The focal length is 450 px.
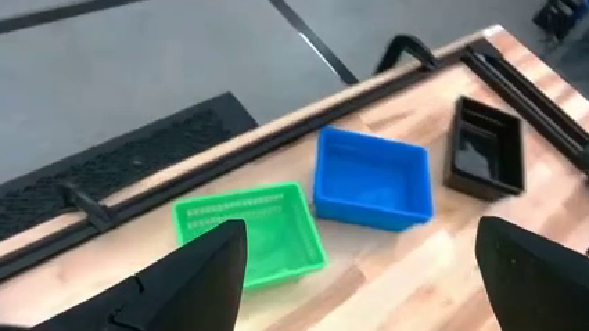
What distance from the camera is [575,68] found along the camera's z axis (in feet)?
7.77

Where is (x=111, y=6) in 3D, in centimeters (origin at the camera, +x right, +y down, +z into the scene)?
(-79.6, -69.6, 199.0)

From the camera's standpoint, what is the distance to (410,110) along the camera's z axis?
767 mm

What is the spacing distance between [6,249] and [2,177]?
1130mm

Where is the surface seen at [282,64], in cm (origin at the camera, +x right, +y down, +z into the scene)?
(-5.3, -45.5, 202.1)

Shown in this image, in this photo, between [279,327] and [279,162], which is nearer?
[279,327]

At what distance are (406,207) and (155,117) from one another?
130.5cm

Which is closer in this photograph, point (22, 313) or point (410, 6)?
point (22, 313)

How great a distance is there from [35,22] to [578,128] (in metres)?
1.95

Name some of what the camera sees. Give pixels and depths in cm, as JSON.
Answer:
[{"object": "black basket", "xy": [485, 148], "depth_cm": 74.1}]

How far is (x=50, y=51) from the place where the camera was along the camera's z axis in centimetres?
178.0

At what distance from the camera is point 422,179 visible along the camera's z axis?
60.4cm

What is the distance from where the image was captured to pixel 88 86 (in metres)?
1.72

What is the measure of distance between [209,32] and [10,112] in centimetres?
85.4

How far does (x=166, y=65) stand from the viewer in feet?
6.12

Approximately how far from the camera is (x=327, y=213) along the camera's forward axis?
588mm

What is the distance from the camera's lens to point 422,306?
1.867ft

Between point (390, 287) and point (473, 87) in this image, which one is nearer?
point (390, 287)
